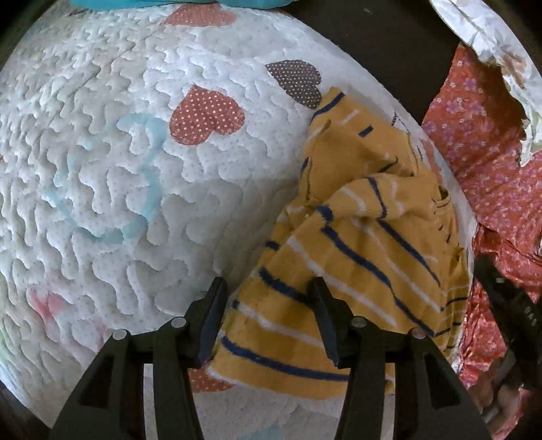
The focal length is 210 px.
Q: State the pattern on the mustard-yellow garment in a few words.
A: Navy and whitish stripes
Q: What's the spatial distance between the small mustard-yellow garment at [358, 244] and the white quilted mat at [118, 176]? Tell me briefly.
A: ~17.2 centimetres
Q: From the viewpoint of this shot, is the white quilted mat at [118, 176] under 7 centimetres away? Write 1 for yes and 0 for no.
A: 0
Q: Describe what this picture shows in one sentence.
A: Two black gripper fingers reach over a crumpled mustard-yellow striped garment lying on a white quilted surface printed with hearts, with red patterned fabric at the right.
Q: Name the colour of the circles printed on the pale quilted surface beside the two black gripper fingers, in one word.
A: They're hearts.
